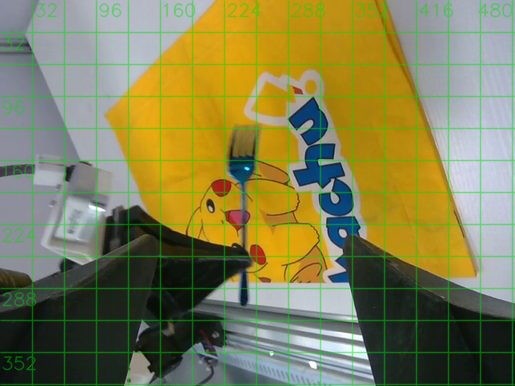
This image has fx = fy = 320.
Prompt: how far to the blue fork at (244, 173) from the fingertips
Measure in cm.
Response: 12.2 centimeters

